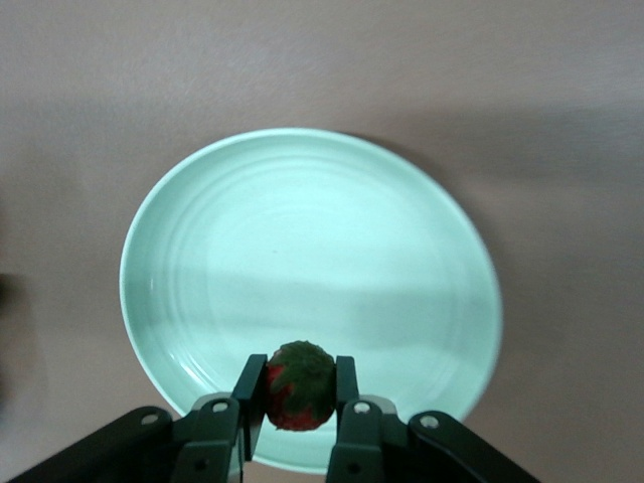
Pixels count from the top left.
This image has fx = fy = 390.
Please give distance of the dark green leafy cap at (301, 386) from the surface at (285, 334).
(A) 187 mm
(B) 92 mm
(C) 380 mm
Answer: B
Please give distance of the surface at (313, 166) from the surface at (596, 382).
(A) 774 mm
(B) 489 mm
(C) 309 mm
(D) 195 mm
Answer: D
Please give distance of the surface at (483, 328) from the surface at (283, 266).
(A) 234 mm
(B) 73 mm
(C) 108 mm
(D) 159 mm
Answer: C
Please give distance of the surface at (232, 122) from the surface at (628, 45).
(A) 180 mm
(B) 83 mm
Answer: A
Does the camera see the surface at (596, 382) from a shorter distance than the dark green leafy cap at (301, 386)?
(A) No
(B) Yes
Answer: A
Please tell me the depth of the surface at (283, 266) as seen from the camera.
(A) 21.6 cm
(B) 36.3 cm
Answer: A
